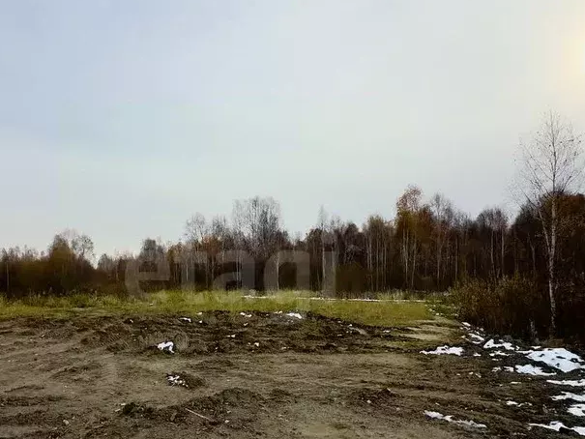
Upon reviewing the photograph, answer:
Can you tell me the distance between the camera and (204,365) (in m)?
8.88

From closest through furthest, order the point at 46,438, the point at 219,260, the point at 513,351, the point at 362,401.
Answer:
the point at 46,438, the point at 362,401, the point at 513,351, the point at 219,260

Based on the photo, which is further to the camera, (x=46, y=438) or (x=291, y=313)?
(x=291, y=313)

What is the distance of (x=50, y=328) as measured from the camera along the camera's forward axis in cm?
1220

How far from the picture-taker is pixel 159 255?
52105mm

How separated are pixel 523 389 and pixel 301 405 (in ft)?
13.2

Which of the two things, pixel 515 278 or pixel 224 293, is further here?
pixel 224 293

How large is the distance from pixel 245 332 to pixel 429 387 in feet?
21.3

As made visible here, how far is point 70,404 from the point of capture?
585 cm

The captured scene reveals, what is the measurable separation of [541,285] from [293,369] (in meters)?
8.25

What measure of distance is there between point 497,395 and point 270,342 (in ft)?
18.9

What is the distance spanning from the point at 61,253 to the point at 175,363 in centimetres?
2997

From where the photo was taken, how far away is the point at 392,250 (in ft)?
155

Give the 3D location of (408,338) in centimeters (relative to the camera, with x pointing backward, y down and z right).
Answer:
(-1305, 350, 326)

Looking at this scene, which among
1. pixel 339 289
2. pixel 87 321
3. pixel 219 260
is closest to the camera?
pixel 87 321

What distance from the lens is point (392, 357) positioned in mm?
10440

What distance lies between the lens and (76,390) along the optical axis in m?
6.61

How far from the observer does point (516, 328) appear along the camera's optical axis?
13.3 meters

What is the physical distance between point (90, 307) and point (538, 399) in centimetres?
1772

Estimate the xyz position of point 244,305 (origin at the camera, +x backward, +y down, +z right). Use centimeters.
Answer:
(-2099, 418, -237)

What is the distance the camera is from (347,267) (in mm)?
38540

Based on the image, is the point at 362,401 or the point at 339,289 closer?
the point at 362,401

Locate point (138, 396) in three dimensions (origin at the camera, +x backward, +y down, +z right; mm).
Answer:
(-6413, 2769, -2391)
